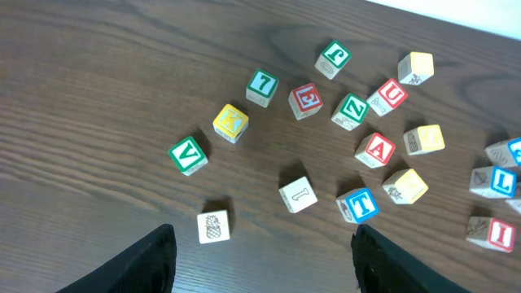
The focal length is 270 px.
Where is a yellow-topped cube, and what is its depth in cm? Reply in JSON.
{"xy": [230, 122], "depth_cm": 29.6}
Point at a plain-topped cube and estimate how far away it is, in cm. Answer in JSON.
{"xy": [297, 194], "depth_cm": 28.5}
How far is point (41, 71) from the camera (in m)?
0.322
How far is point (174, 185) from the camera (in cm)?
30.6
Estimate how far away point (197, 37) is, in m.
0.349
